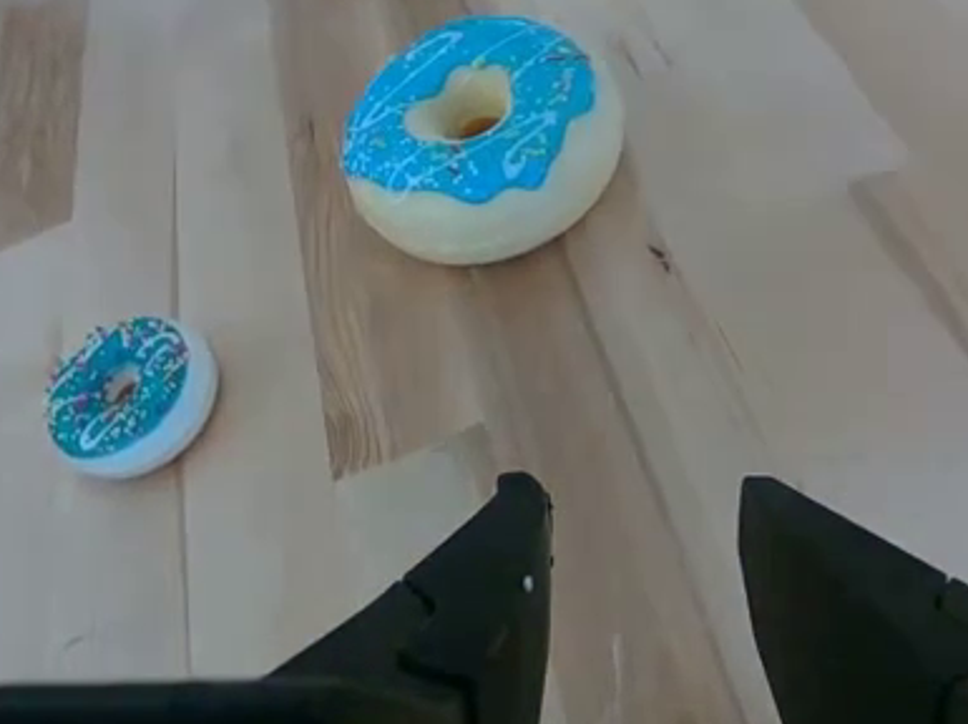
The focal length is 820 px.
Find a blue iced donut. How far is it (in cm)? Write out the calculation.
Pixel: (491, 152)
Edges: (386, 238), (576, 47)
Apparent size = √((576 - 386)² + (238 - 47)²) = 269 px
True size ≈ 7.4 cm
Distance = focal length × true size / apparent size = 820 × 7.4 / 269 = 22.6 cm
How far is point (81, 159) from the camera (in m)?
0.31
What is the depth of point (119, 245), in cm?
28.3
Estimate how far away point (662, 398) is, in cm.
20.1
